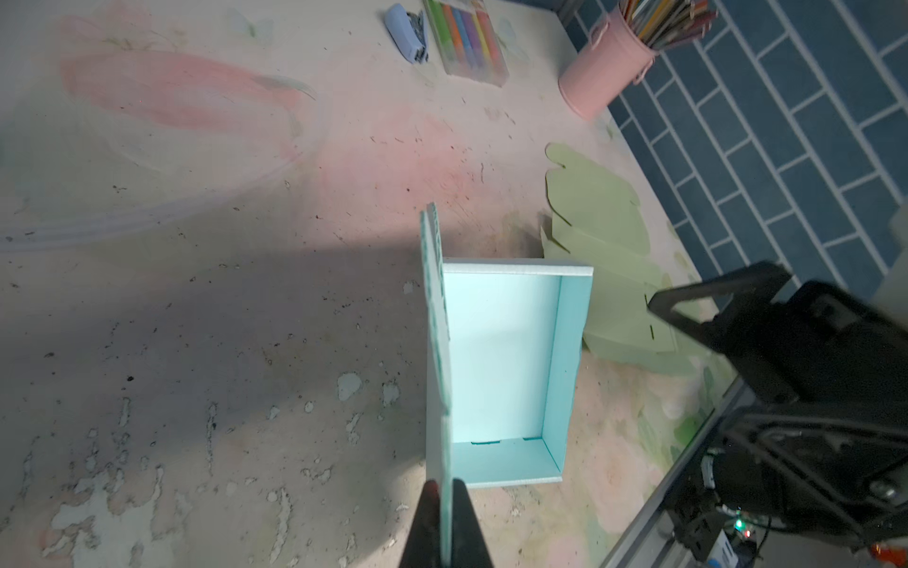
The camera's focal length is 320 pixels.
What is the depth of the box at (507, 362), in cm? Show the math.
Real size ≈ 15.5 cm
Edges: (507, 260), (507, 484)
Apparent size = 484 - 260 = 224 px
Distance = focal length × real size / apparent size = 320 × 15.5 / 224 = 22.1 cm
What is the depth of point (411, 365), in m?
0.287
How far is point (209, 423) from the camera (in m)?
0.214
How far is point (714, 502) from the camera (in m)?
0.386
